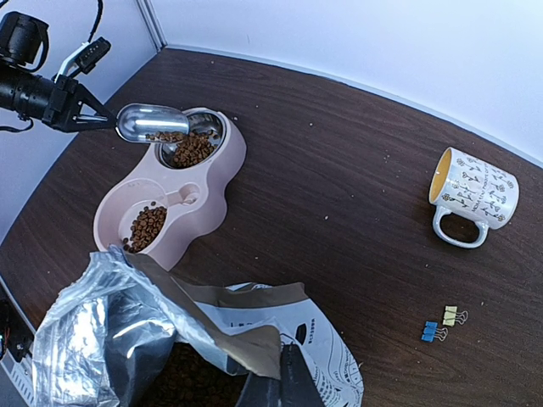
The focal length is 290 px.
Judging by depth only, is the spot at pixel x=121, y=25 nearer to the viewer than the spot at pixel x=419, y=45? no
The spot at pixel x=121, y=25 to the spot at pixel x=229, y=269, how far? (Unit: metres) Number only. 0.677
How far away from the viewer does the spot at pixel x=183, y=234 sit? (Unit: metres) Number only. 0.386
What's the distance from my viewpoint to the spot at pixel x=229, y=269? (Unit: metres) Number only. 0.381
